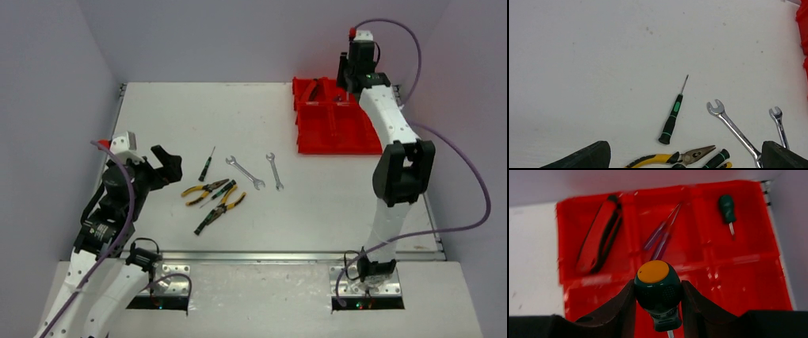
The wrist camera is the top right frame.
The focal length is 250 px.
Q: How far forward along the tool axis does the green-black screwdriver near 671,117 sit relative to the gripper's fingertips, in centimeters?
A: About 19.3 cm
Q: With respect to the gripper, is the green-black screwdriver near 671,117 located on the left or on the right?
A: Left
